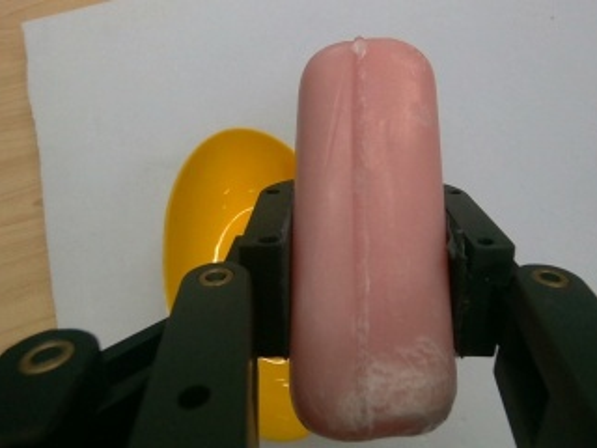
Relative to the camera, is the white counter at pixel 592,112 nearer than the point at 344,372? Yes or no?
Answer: no
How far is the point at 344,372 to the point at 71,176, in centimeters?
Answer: 22.8
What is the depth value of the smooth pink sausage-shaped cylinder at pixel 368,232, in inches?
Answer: 2.7
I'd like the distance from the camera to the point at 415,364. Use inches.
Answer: 2.4
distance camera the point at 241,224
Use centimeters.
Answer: 19.7
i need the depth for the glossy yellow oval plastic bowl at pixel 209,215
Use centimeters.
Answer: 18.9
